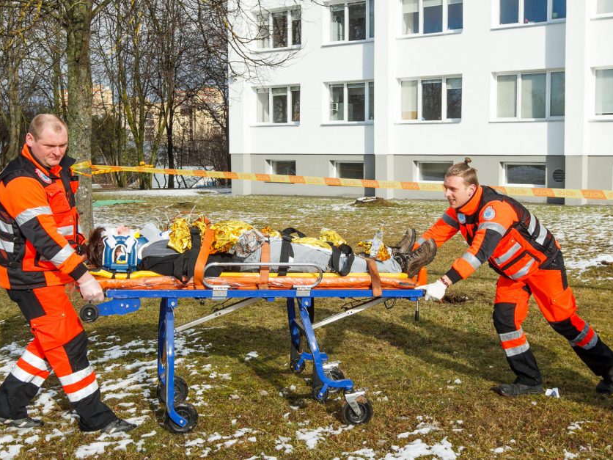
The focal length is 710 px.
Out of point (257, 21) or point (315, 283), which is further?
point (257, 21)

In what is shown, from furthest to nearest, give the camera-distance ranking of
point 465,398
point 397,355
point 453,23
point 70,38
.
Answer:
point 453,23 > point 70,38 > point 397,355 > point 465,398

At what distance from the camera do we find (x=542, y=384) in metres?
5.21

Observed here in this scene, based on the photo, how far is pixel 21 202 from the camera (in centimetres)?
421

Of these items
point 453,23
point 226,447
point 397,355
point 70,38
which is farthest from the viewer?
point 453,23

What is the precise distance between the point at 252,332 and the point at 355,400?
257 centimetres

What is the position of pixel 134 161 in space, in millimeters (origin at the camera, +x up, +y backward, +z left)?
(3688, -37984, 9298)

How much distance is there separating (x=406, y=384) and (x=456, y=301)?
300 centimetres

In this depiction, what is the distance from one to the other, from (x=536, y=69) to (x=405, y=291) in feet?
59.0

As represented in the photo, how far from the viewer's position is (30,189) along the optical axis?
4244 millimetres

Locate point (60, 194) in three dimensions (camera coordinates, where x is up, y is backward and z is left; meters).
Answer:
(0.23, -4.55, 1.59)

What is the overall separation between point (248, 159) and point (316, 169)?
2962mm

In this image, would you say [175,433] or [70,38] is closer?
[175,433]

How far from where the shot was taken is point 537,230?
504 centimetres

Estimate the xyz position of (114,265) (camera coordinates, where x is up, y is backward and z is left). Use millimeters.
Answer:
(-242, -4730, 1292)

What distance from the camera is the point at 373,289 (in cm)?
475

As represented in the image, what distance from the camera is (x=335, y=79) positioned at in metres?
24.2

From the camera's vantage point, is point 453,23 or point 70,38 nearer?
point 70,38

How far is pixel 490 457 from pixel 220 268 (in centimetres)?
212

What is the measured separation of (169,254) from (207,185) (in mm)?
33880

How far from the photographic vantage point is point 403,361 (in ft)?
19.7

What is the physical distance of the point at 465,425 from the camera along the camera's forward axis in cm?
461

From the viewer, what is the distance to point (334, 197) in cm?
2369
